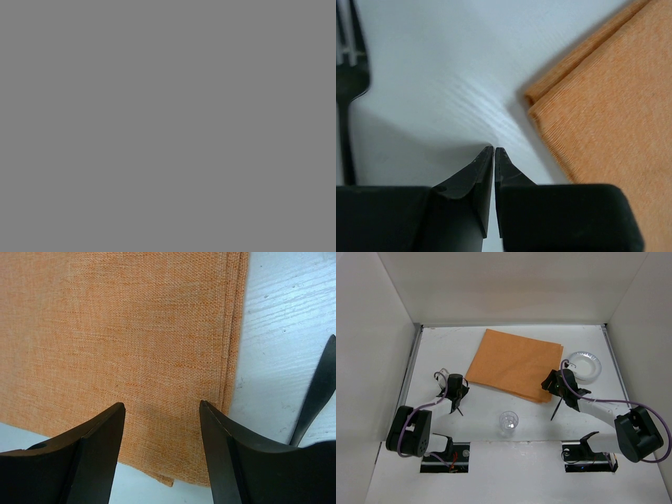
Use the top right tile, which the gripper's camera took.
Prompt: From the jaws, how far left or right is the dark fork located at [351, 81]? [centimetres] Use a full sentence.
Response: Seen from the wrist camera, the dark fork located at [351, 81] is offset from the fingertips by 7.4 centimetres left.

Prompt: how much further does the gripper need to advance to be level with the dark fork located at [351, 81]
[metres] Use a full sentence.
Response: Looking down the gripper's axis, the fingertips are behind the dark fork located at [351, 81] by 0.005 metres.

